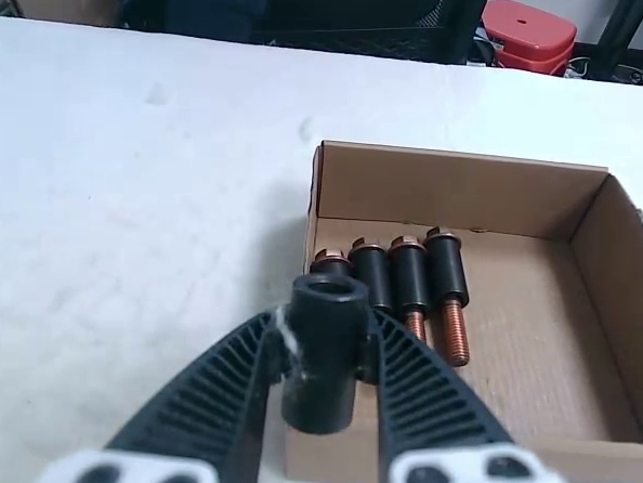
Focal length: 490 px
**Question:** Which is farther away in this picture, the spot at (39, 359) or the spot at (555, 223)?
**Answer:** The spot at (555, 223)

**Question:** Does the spot at (326, 256) sit beyond the 50cm mark from the camera?
**Answer:** No

**Question:** The spot at (424, 155) is less than 40cm from camera, true?
**Answer:** Yes

**Question:** Farther one, the spot at (605, 481) or the spot at (382, 375)?
**Answer:** The spot at (605, 481)

**Question:** How far off is the spot at (326, 256) from the spot at (424, 155) (cm)?
**Answer:** Approximately 7.1cm

**Question:** What's the depth of the spot at (403, 2) in this frame (cm)?
**Answer:** Approximately 57.0cm

